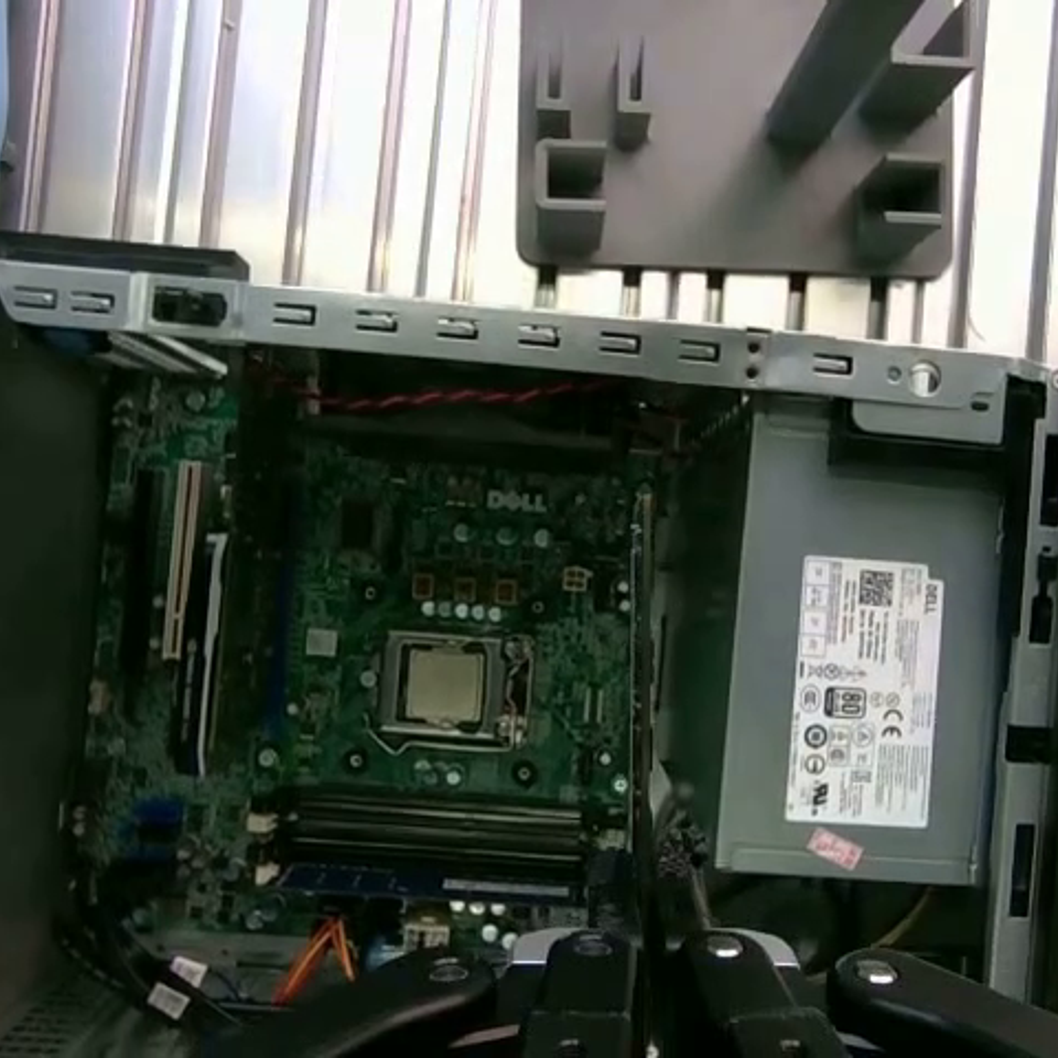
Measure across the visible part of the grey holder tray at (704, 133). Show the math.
True size ≈ 20.4 cm
Edges: (521, 138), (951, 138)
Size in the image = 951 - 521 = 430 px
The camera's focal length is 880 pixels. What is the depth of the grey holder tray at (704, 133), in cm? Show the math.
Depth = focal length * true size / size in the image = 880 * 20.4 / 430 = 41.7 cm
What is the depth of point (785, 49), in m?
0.410
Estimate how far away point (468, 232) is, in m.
0.407
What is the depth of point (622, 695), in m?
0.394
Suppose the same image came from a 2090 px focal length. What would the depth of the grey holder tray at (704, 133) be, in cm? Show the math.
Depth = focal length * true size / size in the image = 2090 * 20.4 / 430 = 99.2 cm
